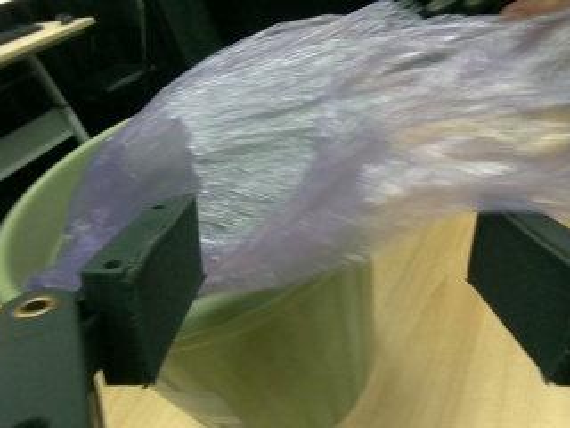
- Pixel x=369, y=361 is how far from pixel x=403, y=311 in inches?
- The direct distance between pixel x=403, y=311 and pixel x=369, y=361 works out to 2.9in.
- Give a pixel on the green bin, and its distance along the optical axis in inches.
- x=285, y=348, 7.4in
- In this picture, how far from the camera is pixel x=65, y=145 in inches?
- From the viewpoint of this photo, pixel x=65, y=145 is 84.7in away.
